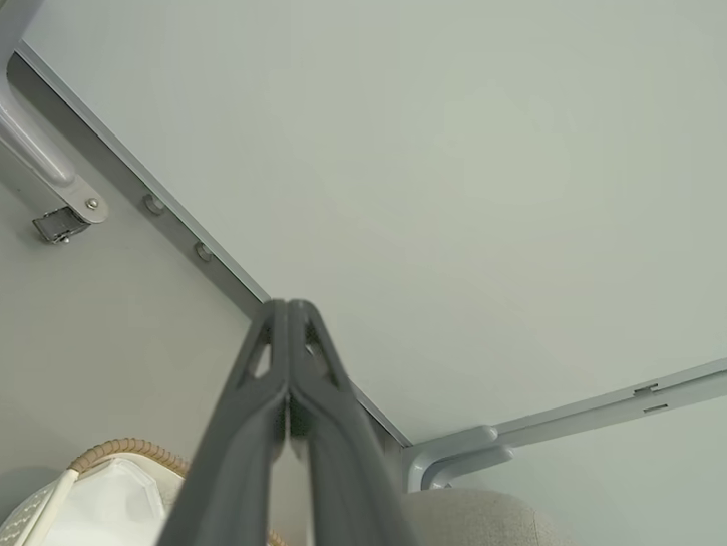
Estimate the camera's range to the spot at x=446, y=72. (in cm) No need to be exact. Looks like 56 cm.
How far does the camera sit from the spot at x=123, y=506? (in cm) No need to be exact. Approximately 41 cm.
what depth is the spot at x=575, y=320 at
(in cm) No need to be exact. The depth is 76 cm.
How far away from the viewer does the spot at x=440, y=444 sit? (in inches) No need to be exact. It's about 37 in away.
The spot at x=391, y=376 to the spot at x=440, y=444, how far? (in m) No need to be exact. They're about 0.19 m apart.
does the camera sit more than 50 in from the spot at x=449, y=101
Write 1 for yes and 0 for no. 0
